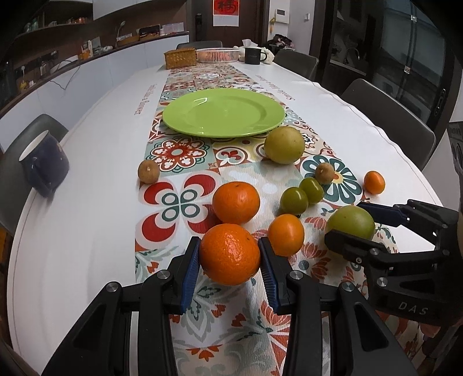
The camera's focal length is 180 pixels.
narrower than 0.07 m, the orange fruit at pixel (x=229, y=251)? yes
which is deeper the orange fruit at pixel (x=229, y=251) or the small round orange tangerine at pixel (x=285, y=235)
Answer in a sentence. The small round orange tangerine is more distant.
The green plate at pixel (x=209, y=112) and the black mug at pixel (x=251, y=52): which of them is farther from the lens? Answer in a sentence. The black mug is the farther one.
